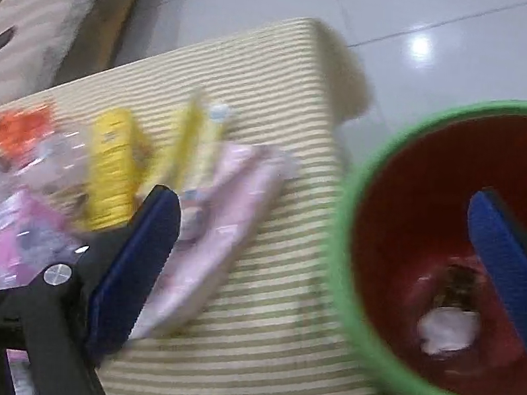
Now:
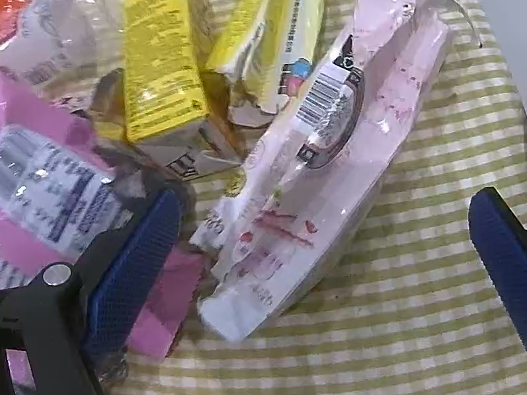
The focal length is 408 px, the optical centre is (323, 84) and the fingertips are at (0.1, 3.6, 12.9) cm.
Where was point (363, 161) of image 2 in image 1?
[206, 250]
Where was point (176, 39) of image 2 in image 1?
[119, 176]
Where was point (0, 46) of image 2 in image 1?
[23, 169]
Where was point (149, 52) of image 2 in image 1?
[104, 183]
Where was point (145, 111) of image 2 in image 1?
[98, 216]
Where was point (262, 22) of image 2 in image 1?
[170, 165]
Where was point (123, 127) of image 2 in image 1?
[86, 224]
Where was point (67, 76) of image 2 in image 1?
[66, 191]
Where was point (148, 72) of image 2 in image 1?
[102, 195]
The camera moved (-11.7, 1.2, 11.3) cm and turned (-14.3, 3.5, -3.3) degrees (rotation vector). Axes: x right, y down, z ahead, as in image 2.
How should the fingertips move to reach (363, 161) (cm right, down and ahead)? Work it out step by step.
Match in image 1: (206, 250)
Lens distortion: too large to triangulate
Depth ≈ 16.6 cm
Right of the camera = (x − centre x) × depth ÷ focal length = (363 − 323) × 16.6 ÷ 408 = 1.6 cm
Down from the camera = (y − centre y) × depth ÷ focal length = (161 − 84) × 16.6 ÷ 408 = 3.1 cm
From the fingertips = (right, down, depth) − fingertips = (1.6, 3.1, 16.6) − (0.1, 3.6, 12.9) = (1.5, -0.5, 3.7) cm
Between the fingers? no
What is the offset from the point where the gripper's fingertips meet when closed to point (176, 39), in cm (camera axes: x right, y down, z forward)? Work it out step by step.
Match in image 1: (119, 176)
Lens distortion: too large to triangulate
Depth ≈ 17.6 cm
Right of the camera ≈ -6.7 cm
Down from the camera ≈ -2.0 cm
From the fingertips = (right, down, depth) − fingertips = (-6.7, -2.0, 17.6) − (0.1, 3.6, 12.9) = (-6.8, -5.6, 4.7) cm
Between the fingers? no
